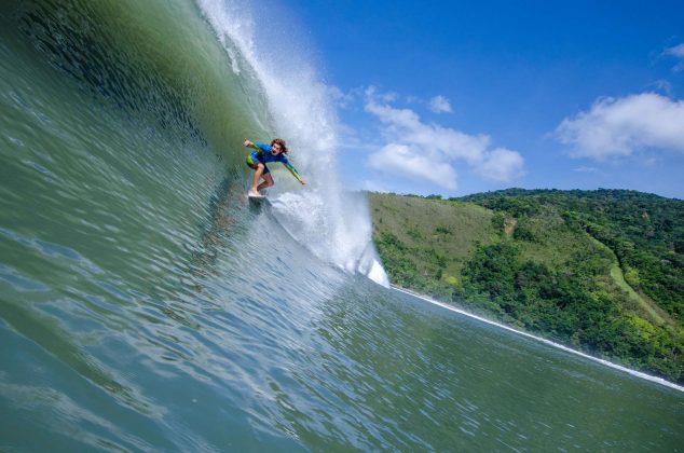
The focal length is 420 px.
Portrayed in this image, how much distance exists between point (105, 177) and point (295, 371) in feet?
16.1

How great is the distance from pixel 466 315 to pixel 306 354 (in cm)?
6384

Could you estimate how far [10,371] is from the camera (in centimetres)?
283

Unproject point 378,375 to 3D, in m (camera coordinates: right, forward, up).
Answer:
(0.81, 9.34, -3.33)

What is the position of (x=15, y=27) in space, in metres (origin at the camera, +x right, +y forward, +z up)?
(-6.97, 8.95, 4.25)

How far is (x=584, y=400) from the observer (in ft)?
65.2

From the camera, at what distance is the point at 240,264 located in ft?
30.9

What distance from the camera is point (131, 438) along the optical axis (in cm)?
304

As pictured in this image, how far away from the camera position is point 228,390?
4539mm

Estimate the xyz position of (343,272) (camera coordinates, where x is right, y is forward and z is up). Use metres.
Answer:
(0.11, 28.52, -3.12)

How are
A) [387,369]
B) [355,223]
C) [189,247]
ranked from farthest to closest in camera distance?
[355,223], [387,369], [189,247]

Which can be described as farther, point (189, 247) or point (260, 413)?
point (189, 247)

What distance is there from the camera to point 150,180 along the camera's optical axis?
9383mm

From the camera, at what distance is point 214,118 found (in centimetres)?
1905

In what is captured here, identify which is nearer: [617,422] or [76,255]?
[76,255]

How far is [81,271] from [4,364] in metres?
1.98

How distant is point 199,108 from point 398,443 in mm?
15570

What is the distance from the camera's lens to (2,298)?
340 centimetres

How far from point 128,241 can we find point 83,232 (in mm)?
834

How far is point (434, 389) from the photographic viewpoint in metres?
10.9

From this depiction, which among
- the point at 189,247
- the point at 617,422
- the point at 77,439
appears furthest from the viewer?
the point at 617,422

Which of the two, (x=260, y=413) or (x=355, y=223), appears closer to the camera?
(x=260, y=413)

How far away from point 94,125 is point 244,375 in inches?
282
